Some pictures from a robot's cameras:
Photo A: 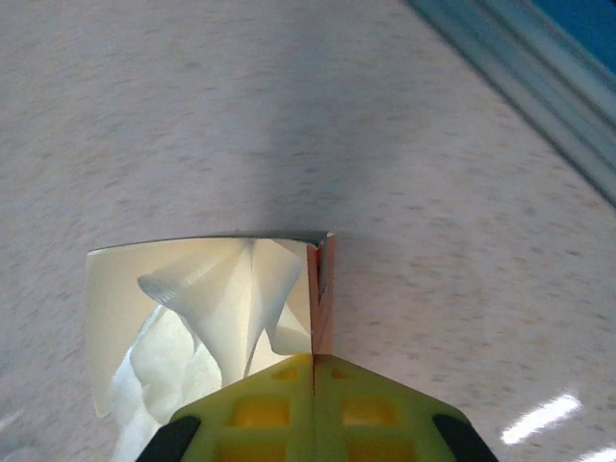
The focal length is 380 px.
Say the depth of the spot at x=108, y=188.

26.2 cm

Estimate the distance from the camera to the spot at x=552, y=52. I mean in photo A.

18.0 cm

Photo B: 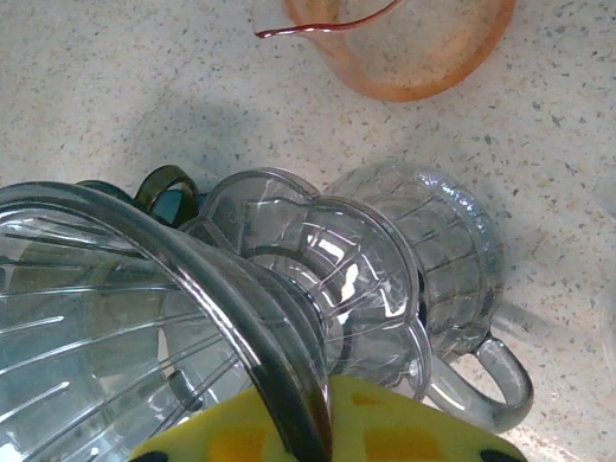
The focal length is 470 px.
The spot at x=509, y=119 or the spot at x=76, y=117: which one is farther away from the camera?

the spot at x=76, y=117

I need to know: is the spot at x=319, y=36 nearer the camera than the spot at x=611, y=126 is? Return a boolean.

false

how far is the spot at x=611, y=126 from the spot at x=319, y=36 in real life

16.0 cm

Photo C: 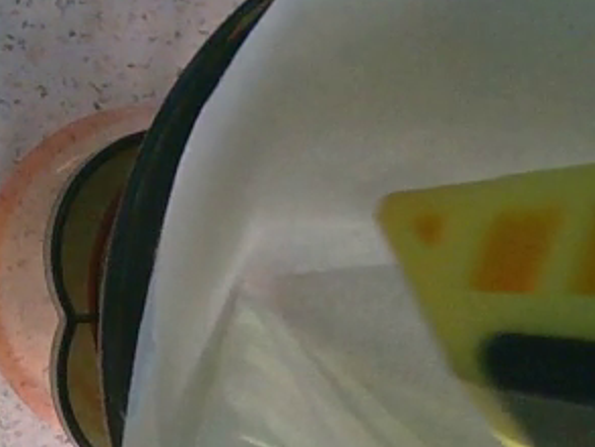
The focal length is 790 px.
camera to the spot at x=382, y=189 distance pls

9.7 cm

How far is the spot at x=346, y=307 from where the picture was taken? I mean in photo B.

14.5 cm

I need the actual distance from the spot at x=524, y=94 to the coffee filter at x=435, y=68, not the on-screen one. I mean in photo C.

1.2 cm

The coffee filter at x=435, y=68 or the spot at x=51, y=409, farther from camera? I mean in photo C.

the spot at x=51, y=409

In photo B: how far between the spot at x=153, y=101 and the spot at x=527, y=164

25.5 cm

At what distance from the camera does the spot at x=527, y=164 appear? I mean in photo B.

22.2 cm

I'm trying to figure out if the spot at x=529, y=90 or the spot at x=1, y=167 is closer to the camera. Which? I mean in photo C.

the spot at x=529, y=90

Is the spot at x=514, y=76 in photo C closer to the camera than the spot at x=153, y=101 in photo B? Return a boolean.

true

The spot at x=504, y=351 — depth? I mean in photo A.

18.2 cm

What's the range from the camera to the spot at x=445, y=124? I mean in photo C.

9.8 cm

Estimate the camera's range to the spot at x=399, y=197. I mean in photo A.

19.9 cm

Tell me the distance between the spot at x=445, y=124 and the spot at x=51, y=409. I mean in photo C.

18.0 cm

